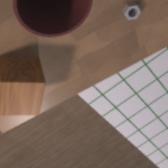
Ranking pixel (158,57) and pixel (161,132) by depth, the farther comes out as pixel (161,132).
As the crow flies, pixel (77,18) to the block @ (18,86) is 13.8 centimetres.
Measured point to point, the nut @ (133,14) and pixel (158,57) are 9.6 centimetres apart.
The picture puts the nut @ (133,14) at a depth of 45.1 centimetres.
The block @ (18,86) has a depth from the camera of 41.5 centimetres.
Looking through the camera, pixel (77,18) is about 31.7 centimetres away.
